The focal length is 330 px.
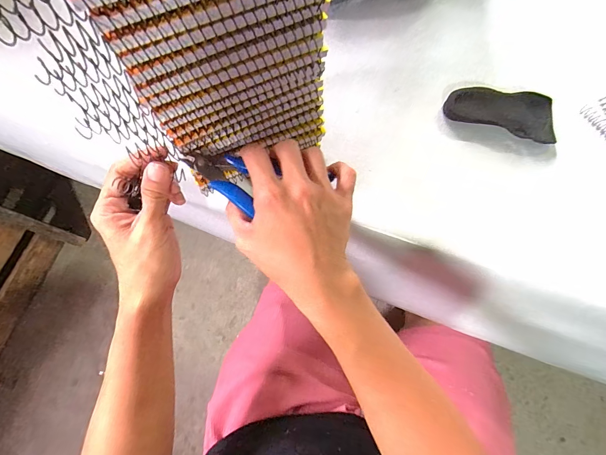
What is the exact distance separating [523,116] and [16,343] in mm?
1396

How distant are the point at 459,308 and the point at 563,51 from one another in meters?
0.331

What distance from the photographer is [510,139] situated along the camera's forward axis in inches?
13.94

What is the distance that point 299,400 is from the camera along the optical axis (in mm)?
381

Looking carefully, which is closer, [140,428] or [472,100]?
[140,428]

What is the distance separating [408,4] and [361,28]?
0.072 m

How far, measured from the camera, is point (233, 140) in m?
0.278

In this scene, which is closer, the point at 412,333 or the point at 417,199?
the point at 417,199

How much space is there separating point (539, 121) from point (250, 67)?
0.321 m

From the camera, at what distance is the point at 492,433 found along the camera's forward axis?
0.383 metres

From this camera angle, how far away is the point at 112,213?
0.826 ft

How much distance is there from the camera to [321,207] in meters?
0.234

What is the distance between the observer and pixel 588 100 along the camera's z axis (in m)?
0.367

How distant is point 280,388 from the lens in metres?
0.391

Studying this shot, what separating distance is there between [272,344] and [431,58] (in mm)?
406

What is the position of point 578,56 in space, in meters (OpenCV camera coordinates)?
(0.326, -0.202, 0.388)

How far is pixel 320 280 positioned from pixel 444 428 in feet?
0.432

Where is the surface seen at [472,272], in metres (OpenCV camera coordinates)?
(0.166, 0.044, 0.321)

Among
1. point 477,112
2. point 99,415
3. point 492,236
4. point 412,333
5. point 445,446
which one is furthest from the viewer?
point 412,333

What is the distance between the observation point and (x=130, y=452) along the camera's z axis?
265 mm

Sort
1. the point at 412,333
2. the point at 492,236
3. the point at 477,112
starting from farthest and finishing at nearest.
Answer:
1. the point at 412,333
2. the point at 477,112
3. the point at 492,236

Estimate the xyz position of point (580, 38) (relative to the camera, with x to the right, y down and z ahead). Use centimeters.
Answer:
(33.7, -23.0, 39.8)

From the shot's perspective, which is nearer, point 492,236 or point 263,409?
point 492,236
